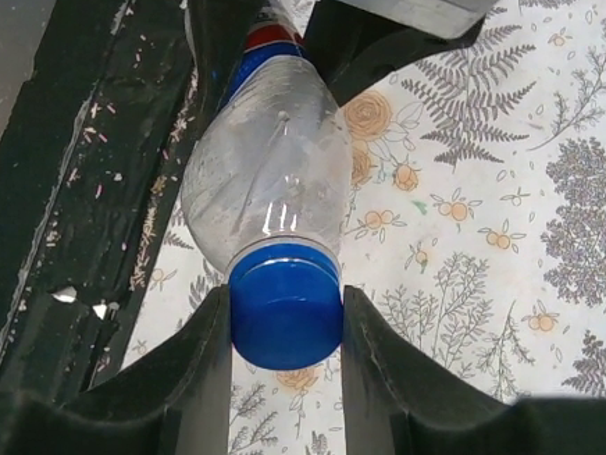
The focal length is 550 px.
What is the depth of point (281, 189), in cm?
15.9
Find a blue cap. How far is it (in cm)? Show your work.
Location: (285, 283)
Edges: (282, 242), (290, 369)
Apparent size = sqrt((290 - 282)^2 + (369 - 242)^2) = 127 px
Real size: about 3.3 cm
Depth = focal length * real size / apparent size = 550 * 3.3 / 127 = 14.3 cm
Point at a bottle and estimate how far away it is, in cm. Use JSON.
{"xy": [270, 167], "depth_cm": 16.2}
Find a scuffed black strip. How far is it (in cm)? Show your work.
Location: (10, 262)
Edges: (5, 132), (145, 184)
Apparent size = sqrt((145 - 5)^2 + (184 - 132)^2) = 149 px
Real size: about 11.5 cm
Depth = focal length * real size / apparent size = 550 * 11.5 / 149 = 42.4 cm
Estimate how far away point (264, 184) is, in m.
0.16
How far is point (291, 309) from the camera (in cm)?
13.2
